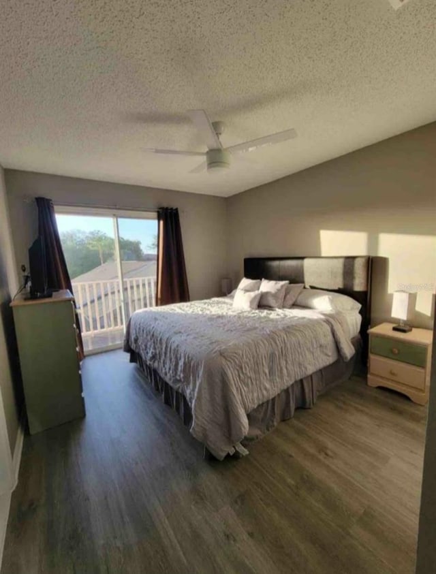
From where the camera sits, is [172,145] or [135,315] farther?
[135,315]

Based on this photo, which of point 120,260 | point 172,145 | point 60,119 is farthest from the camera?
point 120,260

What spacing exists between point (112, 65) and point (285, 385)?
8.17ft

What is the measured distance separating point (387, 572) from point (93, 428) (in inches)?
83.3

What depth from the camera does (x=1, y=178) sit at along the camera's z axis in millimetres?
2875

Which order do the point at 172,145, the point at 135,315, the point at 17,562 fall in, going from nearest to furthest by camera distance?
1. the point at 17,562
2. the point at 172,145
3. the point at 135,315

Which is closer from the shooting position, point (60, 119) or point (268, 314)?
point (60, 119)

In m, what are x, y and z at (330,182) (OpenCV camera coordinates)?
(1.44, -1.34, 3.29)

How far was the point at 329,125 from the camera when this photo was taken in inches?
91.8

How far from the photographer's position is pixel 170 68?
1.53 m

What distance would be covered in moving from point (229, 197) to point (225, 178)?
123 centimetres

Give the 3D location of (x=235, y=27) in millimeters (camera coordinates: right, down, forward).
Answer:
(87, -1297, 1280)

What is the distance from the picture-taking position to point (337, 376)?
9.00ft

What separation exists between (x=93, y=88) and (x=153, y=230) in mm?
2682

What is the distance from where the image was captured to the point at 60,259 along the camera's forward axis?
3.38 metres

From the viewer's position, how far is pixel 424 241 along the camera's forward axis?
8.30 ft

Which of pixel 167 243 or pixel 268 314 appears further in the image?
pixel 167 243

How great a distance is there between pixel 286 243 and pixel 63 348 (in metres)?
3.23

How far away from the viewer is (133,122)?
2109mm

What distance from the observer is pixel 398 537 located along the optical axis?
130 centimetres

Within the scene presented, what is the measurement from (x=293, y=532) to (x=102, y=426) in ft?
5.45

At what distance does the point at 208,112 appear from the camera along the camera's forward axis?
2020 mm

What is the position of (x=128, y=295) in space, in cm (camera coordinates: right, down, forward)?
(-156, 14, 445)
